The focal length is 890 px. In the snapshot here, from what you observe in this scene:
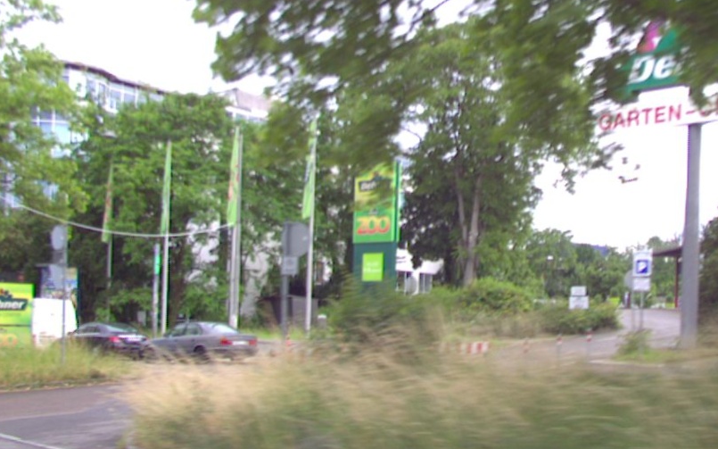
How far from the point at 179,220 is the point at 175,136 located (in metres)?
4.78

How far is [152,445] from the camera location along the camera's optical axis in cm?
1047

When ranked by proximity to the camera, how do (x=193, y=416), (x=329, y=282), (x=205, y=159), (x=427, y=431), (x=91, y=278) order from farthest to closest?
(x=329, y=282), (x=205, y=159), (x=91, y=278), (x=193, y=416), (x=427, y=431)

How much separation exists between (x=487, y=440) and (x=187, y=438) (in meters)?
3.99

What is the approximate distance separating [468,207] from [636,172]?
4214 cm

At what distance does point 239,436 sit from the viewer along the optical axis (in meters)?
8.84

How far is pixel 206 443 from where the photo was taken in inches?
356

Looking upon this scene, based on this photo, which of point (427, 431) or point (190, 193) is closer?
point (427, 431)

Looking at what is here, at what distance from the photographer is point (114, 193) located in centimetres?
4330

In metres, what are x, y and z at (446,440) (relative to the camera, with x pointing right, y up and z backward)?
(0.72, -1.72, -7.15)

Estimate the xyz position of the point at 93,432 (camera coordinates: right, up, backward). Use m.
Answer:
(-3.98, -3.06, -13.68)

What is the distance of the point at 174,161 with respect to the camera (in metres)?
44.9

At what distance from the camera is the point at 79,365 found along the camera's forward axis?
71.2ft

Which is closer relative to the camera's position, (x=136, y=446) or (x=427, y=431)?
(x=427, y=431)

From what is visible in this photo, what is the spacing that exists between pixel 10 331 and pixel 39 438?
39.7 feet

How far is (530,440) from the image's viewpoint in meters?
6.73

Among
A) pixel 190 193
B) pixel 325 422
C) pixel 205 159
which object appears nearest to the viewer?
pixel 325 422

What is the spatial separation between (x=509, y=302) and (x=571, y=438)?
110 feet

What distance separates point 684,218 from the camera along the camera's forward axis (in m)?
27.5

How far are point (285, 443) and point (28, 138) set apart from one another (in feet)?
59.1

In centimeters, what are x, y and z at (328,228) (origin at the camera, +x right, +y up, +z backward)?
(-166, -31, -5137)

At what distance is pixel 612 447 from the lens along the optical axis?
6.96 m

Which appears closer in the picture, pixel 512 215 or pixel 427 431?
pixel 427 431
